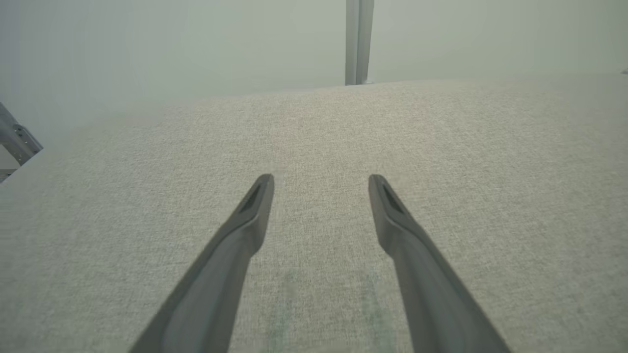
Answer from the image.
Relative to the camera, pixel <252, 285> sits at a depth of 14.5 cm.
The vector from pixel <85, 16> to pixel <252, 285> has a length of 75.1 cm.
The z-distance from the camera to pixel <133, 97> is 64.9 cm.
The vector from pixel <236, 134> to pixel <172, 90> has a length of 52.0 cm.
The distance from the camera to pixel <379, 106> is 30.6 cm.
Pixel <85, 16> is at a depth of 51.8 cm.
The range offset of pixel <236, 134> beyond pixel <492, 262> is 12.5 cm.
